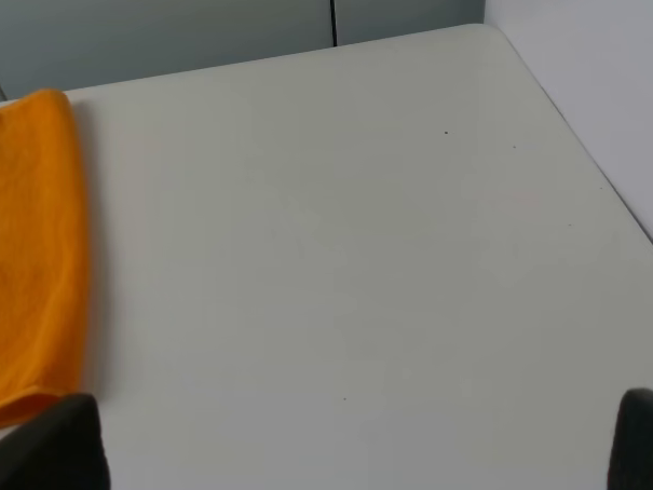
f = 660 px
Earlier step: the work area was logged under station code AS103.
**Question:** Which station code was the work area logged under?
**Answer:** The work area was logged under station code AS103.

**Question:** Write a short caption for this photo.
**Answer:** Orange cloth on a pale tabletop

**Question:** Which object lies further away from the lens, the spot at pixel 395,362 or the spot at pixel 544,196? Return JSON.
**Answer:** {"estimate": "spot at pixel 544,196"}

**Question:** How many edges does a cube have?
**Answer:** A cube has 12 edges.

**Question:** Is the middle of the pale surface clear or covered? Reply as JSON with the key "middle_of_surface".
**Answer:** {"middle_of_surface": "clear"}

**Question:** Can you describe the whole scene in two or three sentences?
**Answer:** A pale, mostly bare surface fills most of the view, with a few tiny dark specks on it. A piece of orange fabric lies at the left edge, and dark gripper tips show in the two lower corners. Grey panels run along the back, and a lighter panel stands on the right.

